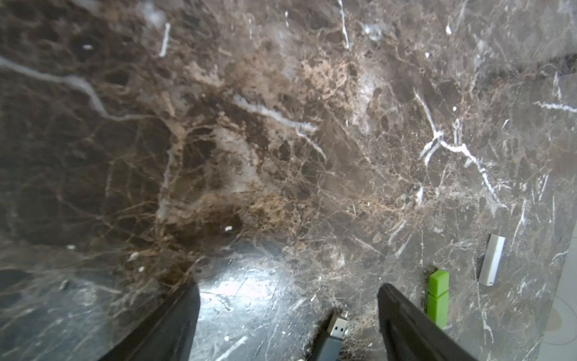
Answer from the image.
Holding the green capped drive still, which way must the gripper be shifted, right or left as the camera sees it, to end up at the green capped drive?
right
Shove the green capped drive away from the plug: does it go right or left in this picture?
right
